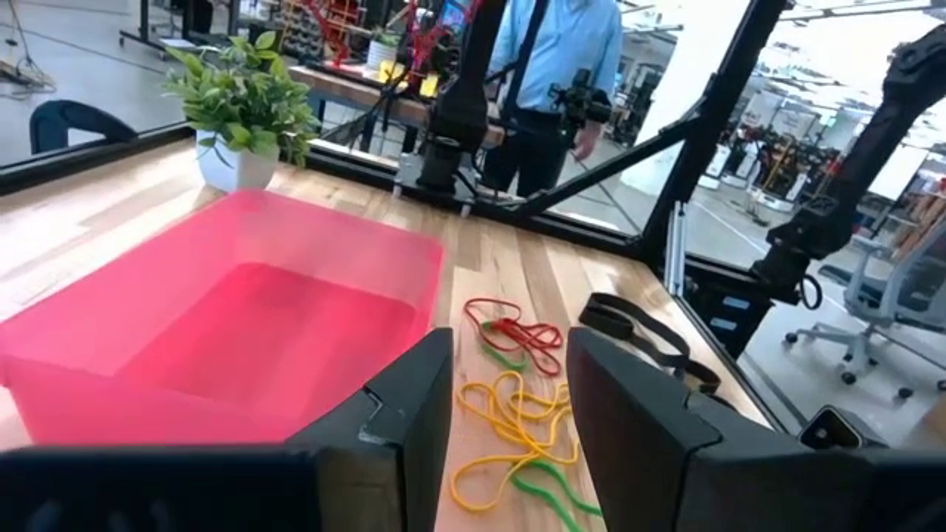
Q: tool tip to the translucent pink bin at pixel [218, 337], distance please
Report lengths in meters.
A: 0.303 m
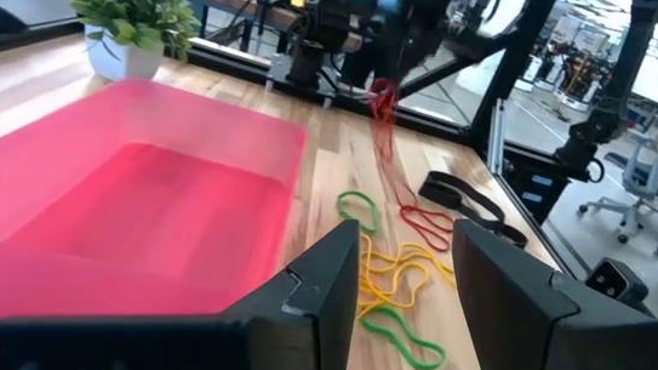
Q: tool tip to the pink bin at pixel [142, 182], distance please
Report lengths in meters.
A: 0.341 m
